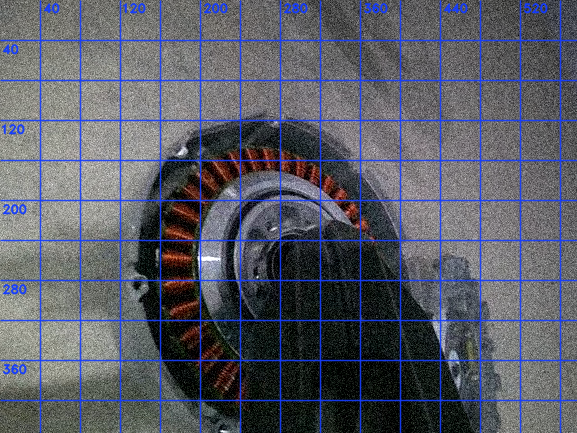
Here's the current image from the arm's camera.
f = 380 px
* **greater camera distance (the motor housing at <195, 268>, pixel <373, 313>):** motor housing at <195, 268>
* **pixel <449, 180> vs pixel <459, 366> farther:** pixel <449, 180>
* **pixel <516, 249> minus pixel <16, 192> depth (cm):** 16.2
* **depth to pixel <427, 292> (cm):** 13.6
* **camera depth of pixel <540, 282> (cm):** 26.2
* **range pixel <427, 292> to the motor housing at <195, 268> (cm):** 8.6
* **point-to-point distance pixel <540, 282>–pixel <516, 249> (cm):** 3.3
